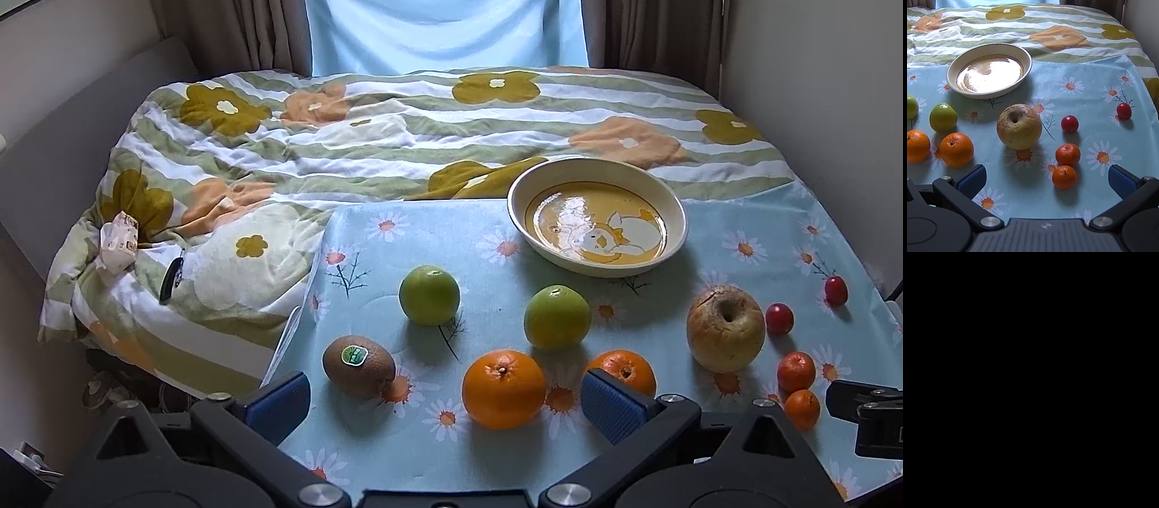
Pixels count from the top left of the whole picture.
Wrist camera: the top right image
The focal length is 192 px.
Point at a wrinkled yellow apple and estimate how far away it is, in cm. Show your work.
Position in the image: (1019, 126)
Opposite edges: (998, 117), (1040, 137)
Size in the image = √((1040 - 998)² + (137 - 117)²) = 47 px
Actual size ≈ 7.2 cm
Depth = focal length · actual size / size in the image = 192 · 7.2 / 47 = 29.4 cm
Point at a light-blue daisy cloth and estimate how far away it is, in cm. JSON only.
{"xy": [1082, 107], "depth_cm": 38.5}
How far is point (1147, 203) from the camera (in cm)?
6.9
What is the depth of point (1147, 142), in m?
0.336
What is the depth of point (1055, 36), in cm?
91.4
